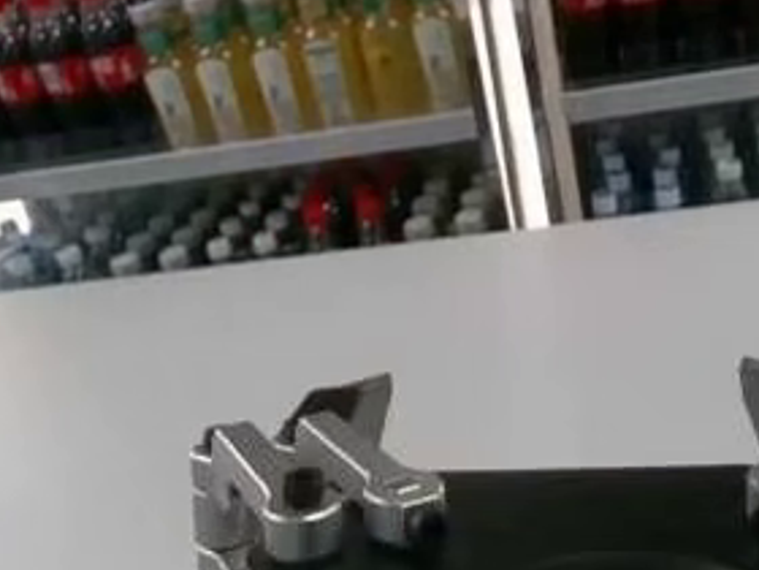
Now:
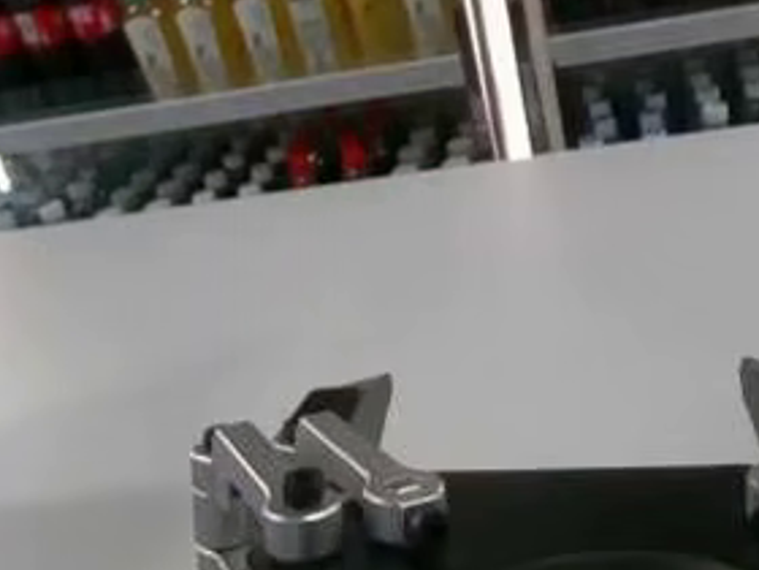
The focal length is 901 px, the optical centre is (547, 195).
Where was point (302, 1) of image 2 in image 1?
[319, 54]
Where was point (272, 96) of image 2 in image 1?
[288, 147]
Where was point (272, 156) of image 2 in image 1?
[287, 204]
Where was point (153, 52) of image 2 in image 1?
[172, 103]
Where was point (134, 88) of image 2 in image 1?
[153, 137]
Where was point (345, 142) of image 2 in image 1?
[360, 193]
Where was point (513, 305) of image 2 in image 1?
[514, 389]
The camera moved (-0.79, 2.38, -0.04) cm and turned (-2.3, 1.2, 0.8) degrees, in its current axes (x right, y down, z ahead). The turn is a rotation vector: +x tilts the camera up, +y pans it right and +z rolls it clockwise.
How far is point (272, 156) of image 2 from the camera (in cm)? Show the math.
Match in image 1: (287, 204)
Lens distortion: small
Without the rotation = (287, 204) rotated by (2.3, -1.2, -0.8) degrees = (266, 172)
Shift in y = 172 - 156 = 16 px
Pixels from centre = 172 - 195 = -23 px
Depth = (focal length * move down - pixels from centre * move ahead) / shift = (901 * 2.38 - (-23) * (-0.04)) / 16 = (2144.38 - 0.92) / 16 = 2143.46 / 16 = 134.0 cm
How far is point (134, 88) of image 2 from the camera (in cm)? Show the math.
Match in image 1: (153, 137)
Lens distortion: small
Without the rotation = (153, 137) rotated by (2.3, -1.2, -0.8) degrees = (128, 106)
Shift in y = 106 - 88 = 18 px
Pixels from centre = 106 - 195 = -89 px
Depth = (focal length * move down - pixels from centre * move ahead) / shift = (901 * 2.38 - (-89) * (-0.04)) / 18 = (2144.38 - 3.56) / 18 = 2140.82 / 18 = 118.9 cm
